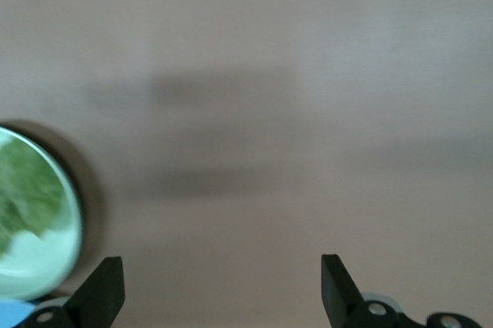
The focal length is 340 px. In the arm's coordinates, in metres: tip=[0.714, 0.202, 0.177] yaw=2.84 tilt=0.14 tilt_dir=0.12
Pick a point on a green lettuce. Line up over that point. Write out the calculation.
Green lettuce: pixel (17, 184)
Where the gripper would land: (256, 165)
Error right in the picture: about -0.250 m
Error up in the picture: about -0.019 m
Picture right, in the arm's axes = (cos(yaw), sin(yaw)) = (cos(2.84), sin(2.84)) = (-0.955, 0.297)
Picture up, in the arm's axes = (-sin(yaw), cos(yaw)) = (-0.297, -0.955)
Move = error right * picture right + error up * picture up = -0.250 * (-0.955, 0.297) + (-0.019) * (-0.297, -0.955) = (0.244, -0.056) m
Target = tip + move = (0.714, 0.202) + (0.244, -0.056) = (0.958, 0.146) m
Length of the move = sqrt(0.244^2 + (-0.056)^2) = 0.250 m
Lined up to begin with (within 0.02 m)? 0.250 >= 0.02, so no
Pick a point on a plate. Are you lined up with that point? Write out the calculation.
Plate: pixel (37, 263)
Where the gripper would land: (256, 165)
Error right in the picture: about -0.246 m
Error up in the picture: about -0.115 m
Picture right, in the arm's axes = (cos(yaw), sin(yaw)) = (cos(2.84), sin(2.84)) = (-0.955, 0.297)
Picture up, in the arm's axes = (-sin(yaw), cos(yaw)) = (-0.297, -0.955)
Move = error right * picture right + error up * picture up = -0.246 * (-0.955, 0.297) + (-0.115) * (-0.297, -0.955) = (0.269, 0.037) m
Target = tip + move = (0.714, 0.202) + (0.269, 0.037) = (0.983, 0.239) m
Length of the move = sqrt(0.269^2 + 0.037^2) = 0.272 m
Lined up (within 0.02 m)? 0.272 >= 0.02, so no
